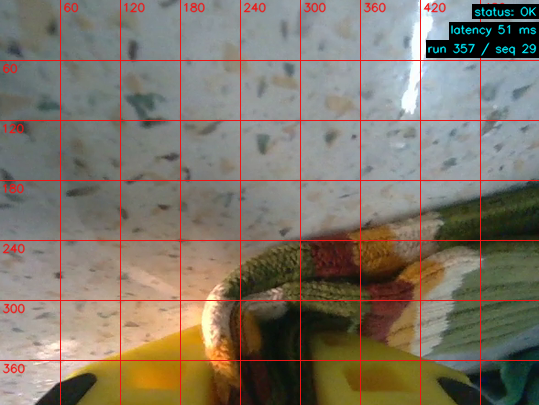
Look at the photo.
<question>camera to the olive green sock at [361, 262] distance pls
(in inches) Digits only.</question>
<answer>3.0</answer>
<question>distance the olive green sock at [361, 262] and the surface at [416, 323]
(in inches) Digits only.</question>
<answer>1.4</answer>
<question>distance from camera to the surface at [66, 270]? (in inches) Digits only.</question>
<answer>2.6</answer>
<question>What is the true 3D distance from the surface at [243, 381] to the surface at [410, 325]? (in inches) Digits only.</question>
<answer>2.1</answer>
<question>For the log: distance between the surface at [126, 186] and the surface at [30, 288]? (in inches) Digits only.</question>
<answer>1.3</answer>
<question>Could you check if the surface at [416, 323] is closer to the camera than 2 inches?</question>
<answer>nope</answer>
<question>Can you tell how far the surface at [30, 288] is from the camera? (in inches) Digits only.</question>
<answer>2.6</answer>
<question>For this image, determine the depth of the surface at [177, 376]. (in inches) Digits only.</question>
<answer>2.7</answer>
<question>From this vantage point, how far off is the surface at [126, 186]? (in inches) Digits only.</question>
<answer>2.1</answer>
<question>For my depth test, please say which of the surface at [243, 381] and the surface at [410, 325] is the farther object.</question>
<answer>surface at [410, 325]</answer>
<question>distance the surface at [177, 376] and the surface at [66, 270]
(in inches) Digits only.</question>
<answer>1.2</answer>
